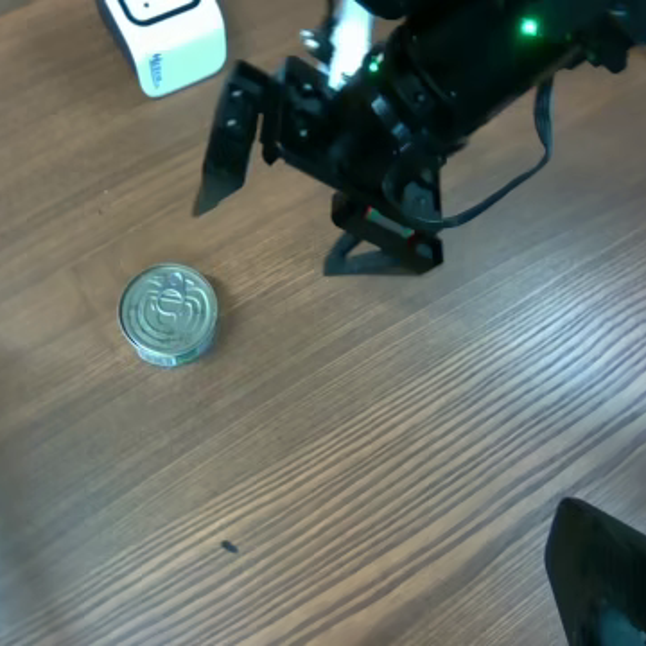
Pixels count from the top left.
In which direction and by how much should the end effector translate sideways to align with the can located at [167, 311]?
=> 6.8 centimeters to the left.
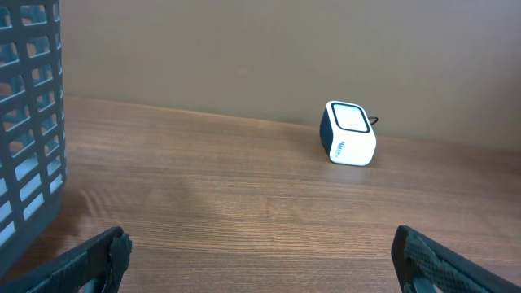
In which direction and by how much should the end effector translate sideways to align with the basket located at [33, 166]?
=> 19.6 centimeters to the left.
